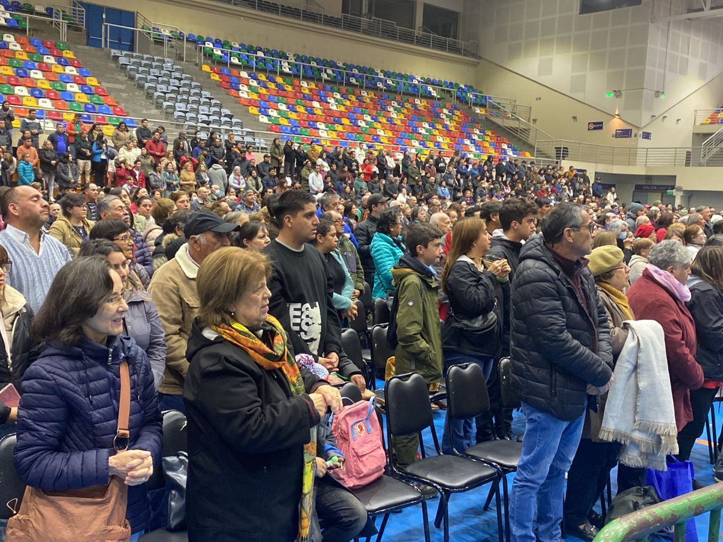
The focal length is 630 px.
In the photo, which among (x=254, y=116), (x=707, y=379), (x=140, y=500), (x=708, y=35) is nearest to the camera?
(x=140, y=500)

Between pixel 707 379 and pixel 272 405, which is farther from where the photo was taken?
pixel 707 379

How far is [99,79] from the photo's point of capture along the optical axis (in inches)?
655

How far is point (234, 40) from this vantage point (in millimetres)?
22078

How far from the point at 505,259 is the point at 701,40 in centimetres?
2691

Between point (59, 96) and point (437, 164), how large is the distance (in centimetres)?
1034

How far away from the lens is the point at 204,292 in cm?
201

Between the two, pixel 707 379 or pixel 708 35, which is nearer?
pixel 707 379

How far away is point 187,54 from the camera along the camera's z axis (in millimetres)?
19896

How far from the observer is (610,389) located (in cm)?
320

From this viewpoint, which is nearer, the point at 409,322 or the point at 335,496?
the point at 335,496

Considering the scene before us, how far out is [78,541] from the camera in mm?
1922

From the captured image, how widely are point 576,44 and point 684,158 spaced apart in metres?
6.27

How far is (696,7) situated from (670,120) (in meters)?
4.16

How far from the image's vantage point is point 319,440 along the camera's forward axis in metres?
2.37

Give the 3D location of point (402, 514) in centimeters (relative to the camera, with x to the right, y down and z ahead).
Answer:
(23, 139, 362)

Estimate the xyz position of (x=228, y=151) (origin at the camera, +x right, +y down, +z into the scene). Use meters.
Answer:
(-3.02, -2.70, 14.22)

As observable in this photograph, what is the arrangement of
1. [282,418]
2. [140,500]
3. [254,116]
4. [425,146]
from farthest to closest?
[425,146], [254,116], [140,500], [282,418]

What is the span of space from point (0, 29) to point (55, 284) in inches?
714

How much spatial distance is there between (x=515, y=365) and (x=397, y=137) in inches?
769

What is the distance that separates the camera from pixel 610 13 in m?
24.9

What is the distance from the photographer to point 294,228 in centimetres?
315

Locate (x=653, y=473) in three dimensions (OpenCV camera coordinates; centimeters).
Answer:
(148, 103, 329)
